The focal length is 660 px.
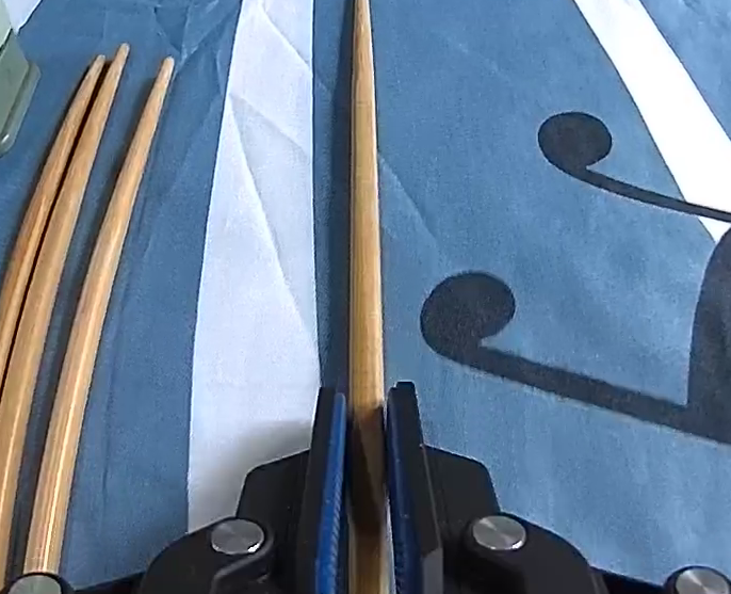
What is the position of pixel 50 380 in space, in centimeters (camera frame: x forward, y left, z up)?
(14.2, 7.4, -2.1)

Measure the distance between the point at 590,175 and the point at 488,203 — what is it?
1.27 inches

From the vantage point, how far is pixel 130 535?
12.1cm

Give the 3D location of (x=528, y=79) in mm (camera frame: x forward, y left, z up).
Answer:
(202, -53, 70)

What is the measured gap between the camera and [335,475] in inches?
3.85

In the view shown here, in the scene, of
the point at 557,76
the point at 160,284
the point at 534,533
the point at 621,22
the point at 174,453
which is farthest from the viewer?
the point at 621,22

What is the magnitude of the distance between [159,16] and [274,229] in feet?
0.430

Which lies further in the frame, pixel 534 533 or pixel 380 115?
pixel 380 115

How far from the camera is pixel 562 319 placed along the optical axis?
0.146 metres

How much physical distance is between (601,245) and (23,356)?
0.144 meters

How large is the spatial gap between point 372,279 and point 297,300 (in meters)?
0.018

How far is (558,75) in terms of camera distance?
202 millimetres

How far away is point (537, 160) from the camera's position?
0.178 meters

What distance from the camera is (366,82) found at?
19.8 cm

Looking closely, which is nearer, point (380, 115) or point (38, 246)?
point (38, 246)

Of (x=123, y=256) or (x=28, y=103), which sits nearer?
(x=123, y=256)

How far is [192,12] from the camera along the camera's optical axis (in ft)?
0.777

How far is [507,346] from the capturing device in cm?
14.3

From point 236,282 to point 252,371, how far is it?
26 mm

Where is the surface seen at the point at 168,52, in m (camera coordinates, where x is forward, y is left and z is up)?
(0.220, 0.072, 0.088)

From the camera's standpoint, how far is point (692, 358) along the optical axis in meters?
0.137

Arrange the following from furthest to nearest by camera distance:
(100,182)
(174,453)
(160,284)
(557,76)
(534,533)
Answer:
(557,76) → (100,182) → (160,284) → (174,453) → (534,533)

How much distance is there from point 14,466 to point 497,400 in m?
0.106
